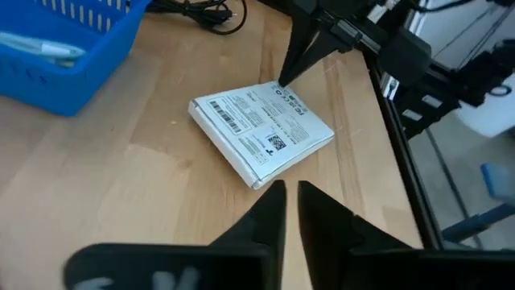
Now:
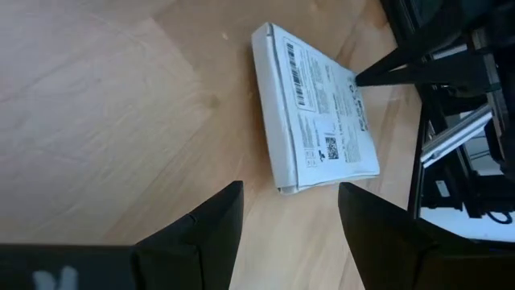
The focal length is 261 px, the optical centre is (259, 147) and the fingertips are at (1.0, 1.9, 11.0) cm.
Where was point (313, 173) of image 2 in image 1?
[268, 166]
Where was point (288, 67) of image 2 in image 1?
[218, 115]
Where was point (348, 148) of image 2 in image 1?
[293, 134]
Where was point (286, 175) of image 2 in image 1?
[249, 177]
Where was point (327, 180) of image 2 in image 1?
[283, 164]
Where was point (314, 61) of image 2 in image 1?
[236, 98]
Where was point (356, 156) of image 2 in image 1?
[304, 135]
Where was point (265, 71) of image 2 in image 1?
[206, 127]
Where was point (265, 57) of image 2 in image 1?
[201, 119]
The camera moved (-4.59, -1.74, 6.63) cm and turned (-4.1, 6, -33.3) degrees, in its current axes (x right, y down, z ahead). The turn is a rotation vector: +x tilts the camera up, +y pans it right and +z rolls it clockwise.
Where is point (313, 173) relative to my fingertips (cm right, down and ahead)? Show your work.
Match in image 1: (268, 166)
Lens distortion: small
Without the rotation = (268, 166) rotated by (4.1, -6, 33.3) degrees = (236, 142)
Shift in x = 236 - 313 = -77 px
Pixels from centre = 236 - 259 = -23 px
Depth = (focal length · move right - pixels from centre · move ahead) / shift = (261 · (-4.59) - (-23) · 6.63) / (-77) = (-1197.99 - (-152.49)) / (-77) = -1045.5 / (-77) = 13.6 cm
Right of the camera = (x - centre x) · depth / focal length = (313 - 259) · 13.6 / 261 = 2.8 cm
Down from the camera = (y - centre y) · depth / focal length = (173 - 147) · 13.6 / 261 = 1.4 cm
Offset = (right, down, depth) - fingertips = (2.8, 1.4, 13.6) - (1.0, 1.9, 11.0) = (1.8, -0.5, 2.6) cm
Is that point where the fingertips would close? no
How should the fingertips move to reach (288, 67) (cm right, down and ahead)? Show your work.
Match in image 1: (218, 115)
Lens distortion: small
Without the rotation = (218, 115) rotated by (4.1, -6, 33.3) degrees = (221, 70)
Shift in x = 221 - 288 = -67 px
Pixels from centre = 221 - 259 = -38 px
Depth = (focal length · move right - pixels from centre · move ahead) / shift = (261 · (-4.59) - (-38) · 6.63) / (-67) = (-1197.99 - (-251.94)) / (-67) = -946.05 / (-67) = 14.1 cm
Right of the camera = (x - centre x) · depth / focal length = (288 - 259) · 14.1 / 261 = 1.6 cm
Down from the camera = (y - centre y) · depth / focal length = (67 - 147) · 14.1 / 261 = -4.3 cm
Offset = (right, down, depth) - fingertips = (1.6, -4.3, 14.1) - (1.0, 1.9, 11.0) = (0.6, -6.2, 3.1) cm
Is that point where the fingertips would close? no
